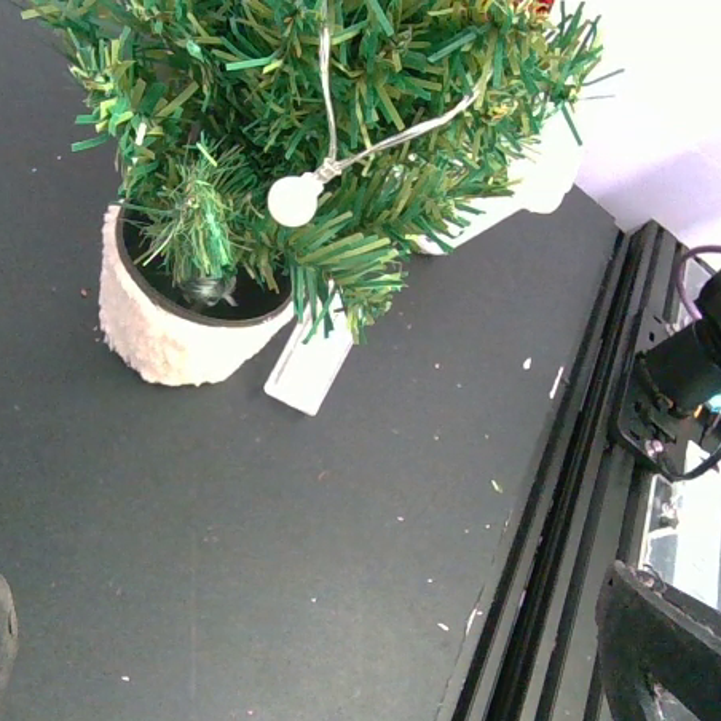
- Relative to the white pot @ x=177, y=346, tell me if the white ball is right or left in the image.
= right
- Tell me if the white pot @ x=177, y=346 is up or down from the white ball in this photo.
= down
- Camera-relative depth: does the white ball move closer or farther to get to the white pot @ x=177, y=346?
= farther
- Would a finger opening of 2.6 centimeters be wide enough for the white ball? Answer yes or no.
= Yes.
